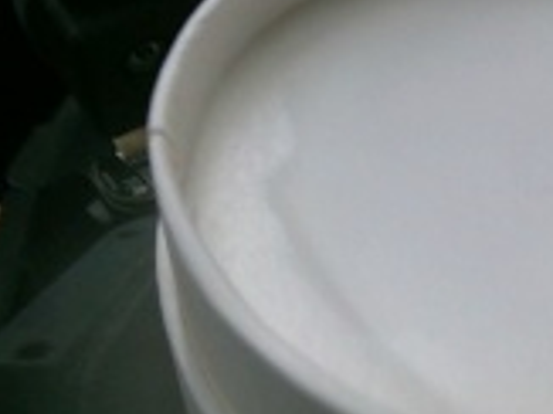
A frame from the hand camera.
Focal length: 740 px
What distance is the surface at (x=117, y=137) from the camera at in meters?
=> 0.145
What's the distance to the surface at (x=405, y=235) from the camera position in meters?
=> 0.060
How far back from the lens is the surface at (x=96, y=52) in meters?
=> 0.129
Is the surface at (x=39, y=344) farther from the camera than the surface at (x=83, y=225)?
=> no
